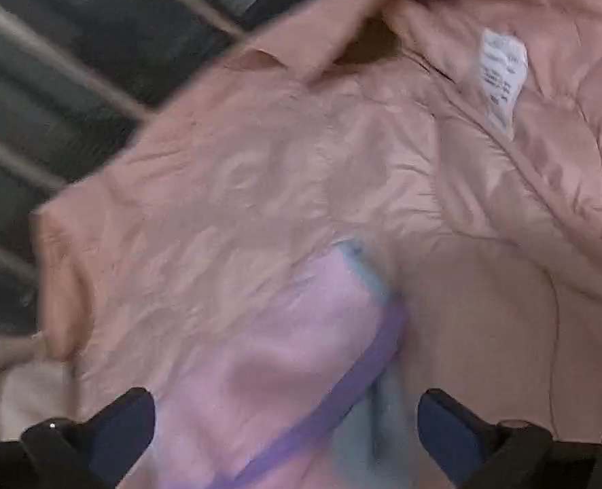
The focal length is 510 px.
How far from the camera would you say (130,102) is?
51.9cm

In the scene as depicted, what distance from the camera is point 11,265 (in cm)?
58.4

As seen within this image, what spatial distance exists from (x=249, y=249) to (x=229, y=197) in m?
0.076

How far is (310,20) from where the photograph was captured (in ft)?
1.255

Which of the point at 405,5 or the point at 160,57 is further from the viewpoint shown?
the point at 160,57

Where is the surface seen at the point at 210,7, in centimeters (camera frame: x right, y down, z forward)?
(-9.4, -25.2, 48.8)

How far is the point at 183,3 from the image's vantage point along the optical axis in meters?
0.488

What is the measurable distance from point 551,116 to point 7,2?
51.3 cm

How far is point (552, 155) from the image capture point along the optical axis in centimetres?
16.9

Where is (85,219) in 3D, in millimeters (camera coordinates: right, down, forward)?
(-237, -30, 521)

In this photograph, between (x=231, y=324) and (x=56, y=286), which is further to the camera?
(x=56, y=286)

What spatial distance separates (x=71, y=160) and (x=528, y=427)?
58.6cm

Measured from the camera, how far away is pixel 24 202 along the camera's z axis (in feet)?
1.862

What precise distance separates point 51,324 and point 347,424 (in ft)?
1.391

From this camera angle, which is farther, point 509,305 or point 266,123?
point 266,123

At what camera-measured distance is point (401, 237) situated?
242 mm

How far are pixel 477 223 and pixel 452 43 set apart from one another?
0.105m

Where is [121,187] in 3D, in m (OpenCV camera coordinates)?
(-0.199, -0.066, 0.537)

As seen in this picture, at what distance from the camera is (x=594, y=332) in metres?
0.141

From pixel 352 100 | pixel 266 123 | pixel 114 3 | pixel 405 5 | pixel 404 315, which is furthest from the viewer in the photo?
pixel 114 3

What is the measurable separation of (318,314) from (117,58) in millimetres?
411

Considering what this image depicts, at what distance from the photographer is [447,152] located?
0.240 metres

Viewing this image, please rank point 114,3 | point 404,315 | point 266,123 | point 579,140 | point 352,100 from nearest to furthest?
point 579,140 < point 404,315 < point 352,100 < point 266,123 < point 114,3
